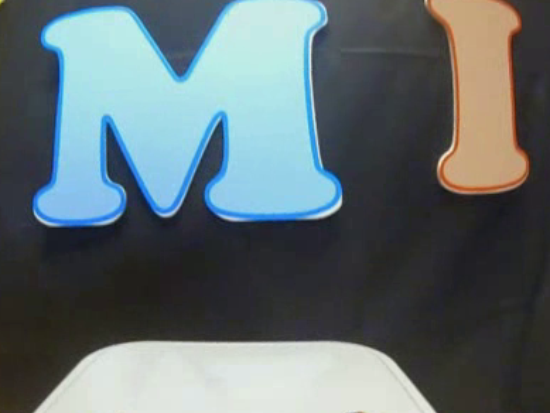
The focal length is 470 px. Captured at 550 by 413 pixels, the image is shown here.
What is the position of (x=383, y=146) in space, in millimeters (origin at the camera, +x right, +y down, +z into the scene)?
(123, -77, 497)

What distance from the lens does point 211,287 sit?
0.503 metres

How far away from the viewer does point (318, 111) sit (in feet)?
1.584

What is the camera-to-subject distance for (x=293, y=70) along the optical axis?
47.3 centimetres

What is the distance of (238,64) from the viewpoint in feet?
1.539

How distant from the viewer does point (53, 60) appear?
0.475 meters

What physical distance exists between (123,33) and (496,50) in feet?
1.496

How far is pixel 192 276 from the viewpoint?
500 mm

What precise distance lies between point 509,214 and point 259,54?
38.0 cm

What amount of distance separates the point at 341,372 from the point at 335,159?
0.960ft

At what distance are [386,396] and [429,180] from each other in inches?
13.68

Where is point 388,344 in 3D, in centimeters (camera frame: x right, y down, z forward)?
(14.6, 19.4, 53.6)

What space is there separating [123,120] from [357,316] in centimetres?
37.1

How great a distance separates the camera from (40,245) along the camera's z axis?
49.0 centimetres

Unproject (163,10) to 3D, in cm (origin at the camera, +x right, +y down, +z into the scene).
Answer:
(-12.5, -26.4, 47.7)

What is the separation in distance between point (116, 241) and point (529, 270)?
1.757 feet

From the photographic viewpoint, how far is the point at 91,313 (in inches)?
19.83

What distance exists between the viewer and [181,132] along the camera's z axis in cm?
46.8
